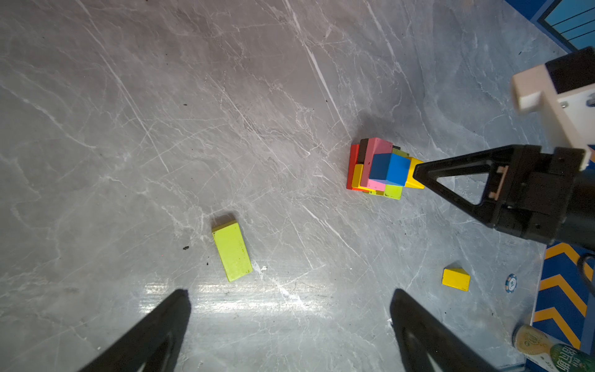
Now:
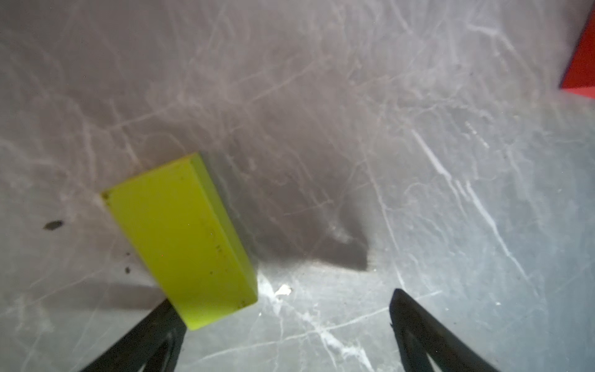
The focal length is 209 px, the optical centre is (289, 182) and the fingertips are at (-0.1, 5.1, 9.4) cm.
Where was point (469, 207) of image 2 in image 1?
[327, 229]
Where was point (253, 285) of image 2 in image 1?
[252, 265]
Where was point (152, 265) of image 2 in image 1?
[223, 256]
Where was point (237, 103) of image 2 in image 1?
[248, 203]
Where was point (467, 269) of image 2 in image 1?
[333, 254]
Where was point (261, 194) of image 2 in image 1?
[255, 231]
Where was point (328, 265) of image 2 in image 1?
[280, 256]
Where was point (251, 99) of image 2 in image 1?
[252, 201]
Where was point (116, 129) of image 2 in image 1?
[211, 214]
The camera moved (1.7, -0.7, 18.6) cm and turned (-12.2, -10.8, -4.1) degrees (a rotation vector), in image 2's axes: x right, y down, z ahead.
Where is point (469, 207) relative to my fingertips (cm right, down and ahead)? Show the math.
Same point in image 1: (327, 229)
Lens distortion: small
Without the rotation = (327, 229) rotated by (12.2, 10.8, 4.1) degrees = (366, 189)
Disparity in x = 366 − 469 = -103 px
Pixels from centre = 366 − 289 = 77 px
Depth = (focal length × move right − pixels from centre × move ahead) / disparity = (209 × 1.7 − 77 × 18.6) / (-103) = (355.3 − 1432.2) / (-103) = -1076.9 / (-103) = 10.5 cm
Right of the camera = (x − centre x) × depth / focal length = (469 − 289) × 10.5 / 209 = 9.0 cm
Down from the camera = (y − centre y) × depth / focal length = (207 − 182) × 10.5 / 209 = 1.3 cm
Offset = (right, down, depth) − fingertips = (9.0, 1.3, 10.5) − (-0.1, 5.1, 9.4) = (9.1, -3.8, 1.1) cm
Between the fingers? no
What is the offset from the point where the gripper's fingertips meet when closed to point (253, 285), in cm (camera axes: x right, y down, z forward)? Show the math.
Same point in image 1: (252, 265)
Lens distortion: small, but non-square pixels can throw off triangulation
Estimated depth ≈ 8.8 cm
Right of the camera ≈ -1.5 cm
Down from the camera ≈ 4.0 cm
Offset = (right, down, depth) − fingertips = (-1.5, 4.0, 8.8) − (-0.1, 5.1, 9.4) = (-1.4, -1.1, -0.6) cm
Between the fingers? maybe
